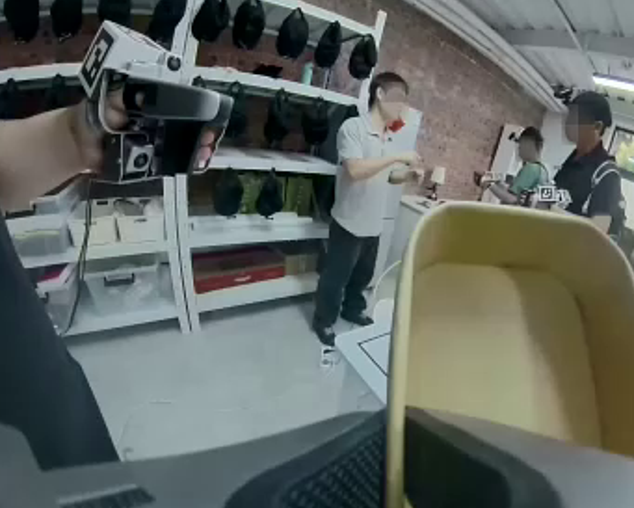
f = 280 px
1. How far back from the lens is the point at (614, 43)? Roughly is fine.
1.22 meters.
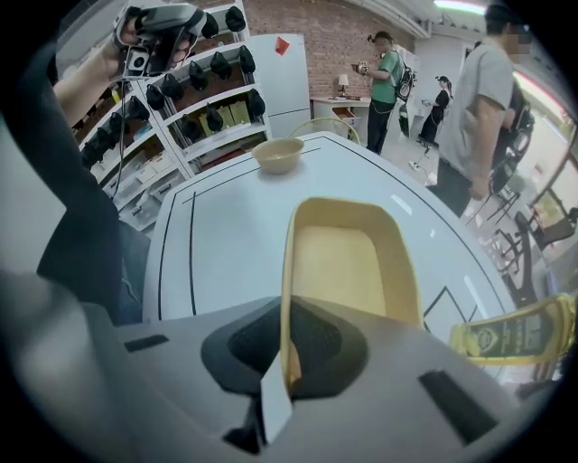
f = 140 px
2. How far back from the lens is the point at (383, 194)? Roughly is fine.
0.22 meters.
